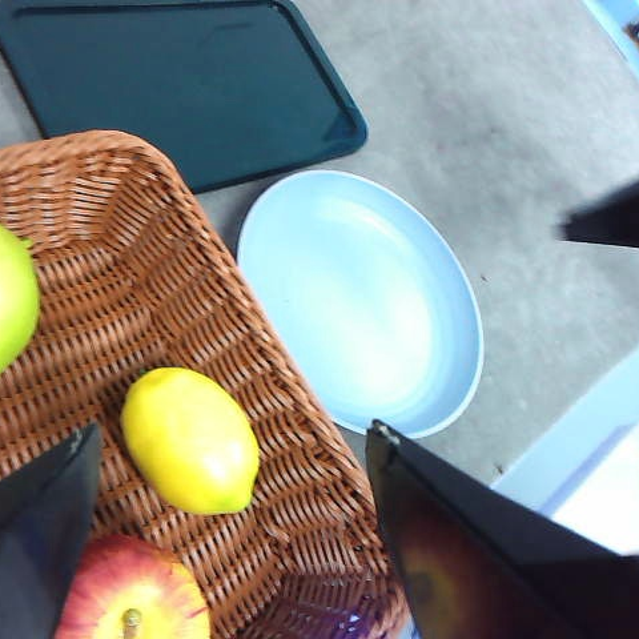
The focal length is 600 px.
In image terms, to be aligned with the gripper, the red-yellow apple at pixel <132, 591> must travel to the right.
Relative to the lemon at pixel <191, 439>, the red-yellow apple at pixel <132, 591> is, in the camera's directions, 0.02 meters to the left, 0.05 meters down and 0.05 meters back.
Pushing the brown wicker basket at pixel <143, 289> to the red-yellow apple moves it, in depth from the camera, closer
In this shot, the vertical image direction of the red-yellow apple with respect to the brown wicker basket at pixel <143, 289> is down.
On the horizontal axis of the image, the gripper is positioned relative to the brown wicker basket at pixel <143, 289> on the right.
